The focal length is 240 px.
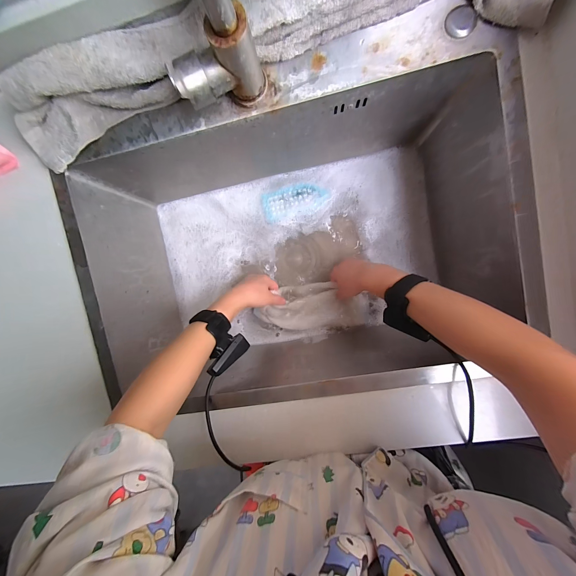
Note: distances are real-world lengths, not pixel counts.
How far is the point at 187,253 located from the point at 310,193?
11.35 inches

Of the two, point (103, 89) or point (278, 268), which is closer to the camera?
point (103, 89)

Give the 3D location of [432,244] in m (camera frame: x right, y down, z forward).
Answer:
(0.276, -0.084, 0.463)

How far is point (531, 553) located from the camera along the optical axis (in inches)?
5.82

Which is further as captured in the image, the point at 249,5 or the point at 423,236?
the point at 423,236

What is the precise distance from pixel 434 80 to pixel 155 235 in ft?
1.702

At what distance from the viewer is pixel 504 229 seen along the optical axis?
301mm

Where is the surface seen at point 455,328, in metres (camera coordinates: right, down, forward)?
(0.176, 0.043, 0.254)

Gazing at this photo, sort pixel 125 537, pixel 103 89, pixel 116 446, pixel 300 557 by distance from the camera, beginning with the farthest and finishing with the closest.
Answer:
pixel 103 89 > pixel 116 446 > pixel 300 557 > pixel 125 537

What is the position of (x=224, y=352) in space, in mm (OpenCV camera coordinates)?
(-95, 97, 363)

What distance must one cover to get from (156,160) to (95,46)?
0.123m

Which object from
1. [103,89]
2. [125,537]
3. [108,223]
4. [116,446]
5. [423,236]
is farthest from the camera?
[423,236]

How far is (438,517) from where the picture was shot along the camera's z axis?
19.6 cm

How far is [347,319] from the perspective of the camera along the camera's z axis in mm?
500

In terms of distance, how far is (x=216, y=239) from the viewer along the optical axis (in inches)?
20.15

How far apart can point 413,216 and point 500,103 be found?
0.712 feet

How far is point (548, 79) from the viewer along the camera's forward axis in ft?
0.849

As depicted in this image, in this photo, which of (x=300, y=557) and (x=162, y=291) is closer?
(x=300, y=557)

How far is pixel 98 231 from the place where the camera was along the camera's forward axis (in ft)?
1.232

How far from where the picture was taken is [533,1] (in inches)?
9.25

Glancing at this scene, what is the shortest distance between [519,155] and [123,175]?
1.747ft

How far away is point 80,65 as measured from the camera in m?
0.277

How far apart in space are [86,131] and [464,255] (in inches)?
22.36
